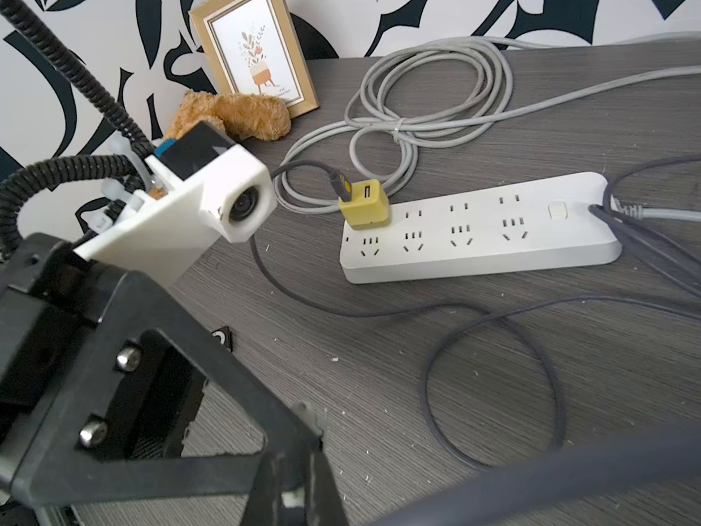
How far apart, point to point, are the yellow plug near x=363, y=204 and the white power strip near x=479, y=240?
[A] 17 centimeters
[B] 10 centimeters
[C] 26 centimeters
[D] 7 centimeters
[B]
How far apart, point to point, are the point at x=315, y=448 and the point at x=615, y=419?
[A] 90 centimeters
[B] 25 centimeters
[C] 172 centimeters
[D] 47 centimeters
[B]
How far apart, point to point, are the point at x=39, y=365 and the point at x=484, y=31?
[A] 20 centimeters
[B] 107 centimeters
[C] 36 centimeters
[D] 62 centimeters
[D]
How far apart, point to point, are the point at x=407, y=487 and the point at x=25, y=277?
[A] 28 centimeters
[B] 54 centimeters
[A]
